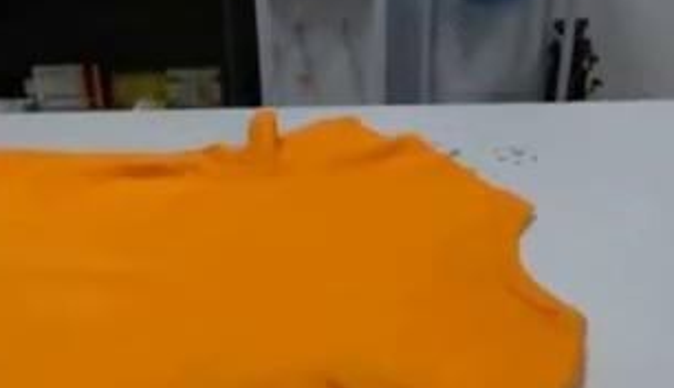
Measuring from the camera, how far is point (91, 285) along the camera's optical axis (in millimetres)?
437

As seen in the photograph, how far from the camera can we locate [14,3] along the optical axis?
2075 mm

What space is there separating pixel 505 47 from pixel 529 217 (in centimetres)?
166.8

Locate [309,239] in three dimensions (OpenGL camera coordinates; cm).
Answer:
(-1.9, -3.2, -49.3)

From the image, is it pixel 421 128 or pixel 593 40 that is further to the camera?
pixel 593 40

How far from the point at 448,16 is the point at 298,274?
68.42 inches

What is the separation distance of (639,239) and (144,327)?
1.074ft

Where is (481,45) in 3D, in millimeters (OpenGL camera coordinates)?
(407, 414, -2090)

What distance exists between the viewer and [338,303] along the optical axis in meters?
0.410

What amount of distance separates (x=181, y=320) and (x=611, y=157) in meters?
0.406

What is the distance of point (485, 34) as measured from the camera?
81.74 inches

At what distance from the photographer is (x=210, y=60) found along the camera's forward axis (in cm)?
211.7

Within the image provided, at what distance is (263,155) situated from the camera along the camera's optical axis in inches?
25.00

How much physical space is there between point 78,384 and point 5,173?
33.4 centimetres

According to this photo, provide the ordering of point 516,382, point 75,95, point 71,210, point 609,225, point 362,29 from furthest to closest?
point 75,95 → point 362,29 → point 71,210 → point 609,225 → point 516,382

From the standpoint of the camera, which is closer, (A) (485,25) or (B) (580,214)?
(B) (580,214)

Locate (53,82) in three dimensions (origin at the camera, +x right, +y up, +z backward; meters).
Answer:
(-0.785, 0.303, -2.032)

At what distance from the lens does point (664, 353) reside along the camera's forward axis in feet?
1.196

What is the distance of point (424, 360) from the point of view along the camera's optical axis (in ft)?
1.161

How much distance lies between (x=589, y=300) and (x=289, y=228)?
0.207 metres

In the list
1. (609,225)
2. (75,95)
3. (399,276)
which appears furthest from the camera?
(75,95)

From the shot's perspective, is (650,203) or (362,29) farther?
(362,29)

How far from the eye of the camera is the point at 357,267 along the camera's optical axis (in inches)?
17.68
